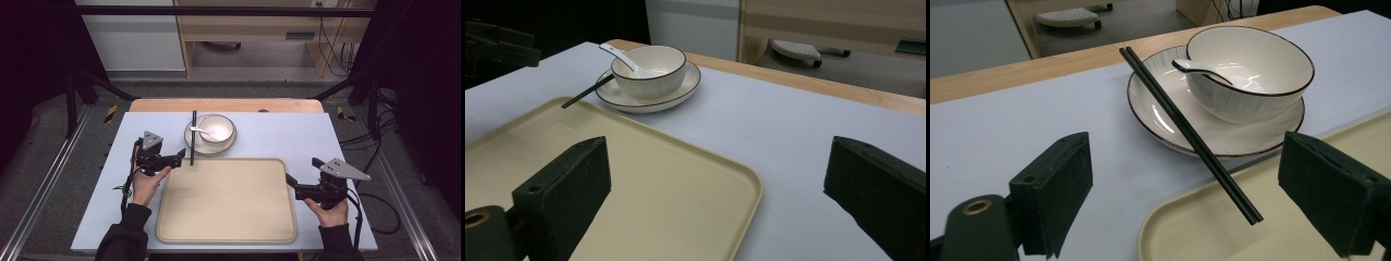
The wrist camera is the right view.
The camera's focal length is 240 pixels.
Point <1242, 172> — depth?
~19.9 centimeters

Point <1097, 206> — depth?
~19.3 centimeters

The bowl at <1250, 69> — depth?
~25.7 centimeters

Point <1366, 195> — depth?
~6.0 centimeters

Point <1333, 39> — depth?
~39.0 centimeters

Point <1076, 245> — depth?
~17.2 centimeters

